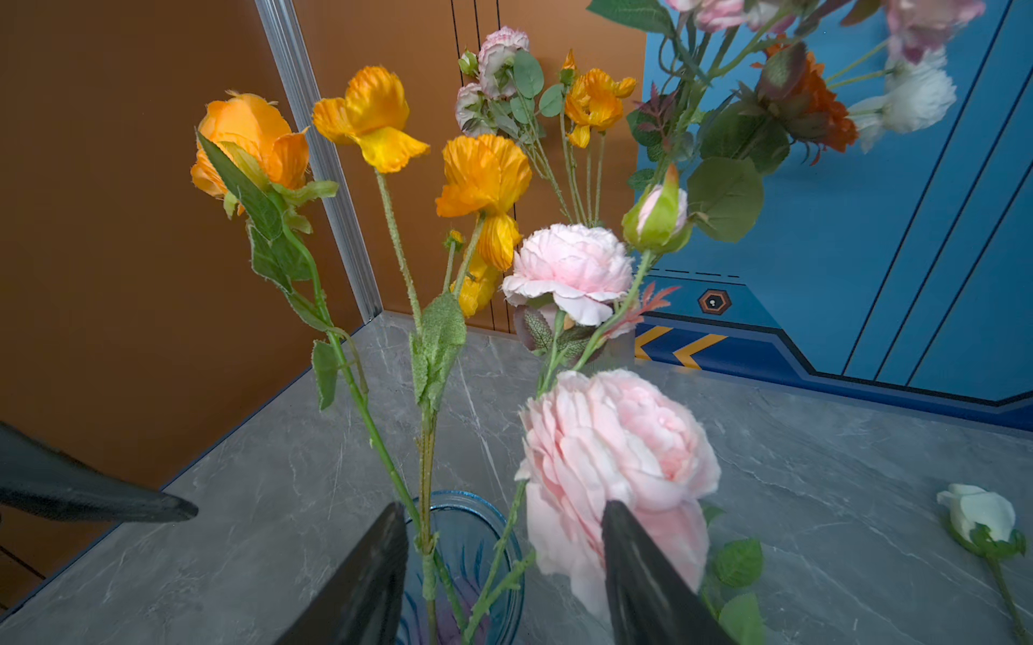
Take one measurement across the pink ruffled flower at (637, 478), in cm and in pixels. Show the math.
Physical size ≈ 6.8 cm
Opposite edges: (526, 513), (714, 455)
Size in the image = √((714 - 526)² + (513 - 455)²) = 197 px
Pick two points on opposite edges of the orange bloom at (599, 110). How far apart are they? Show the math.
Physical size ≈ 5.6 cm
Opposite edges: (567, 96), (620, 119)
Size in the image = √((620 - 567)² + (119 - 96)²) = 58 px
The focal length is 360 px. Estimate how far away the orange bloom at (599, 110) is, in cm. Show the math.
Depth = focal length · physical size / size in the image = 360 · 5.6 / 58 = 34.8 cm
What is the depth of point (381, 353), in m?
0.752
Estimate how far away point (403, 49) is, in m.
0.594
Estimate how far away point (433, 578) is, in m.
0.221
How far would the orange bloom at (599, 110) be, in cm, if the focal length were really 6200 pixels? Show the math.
Depth = focal length · physical size / size in the image = 6200 · 5.6 / 58 = 598.6 cm
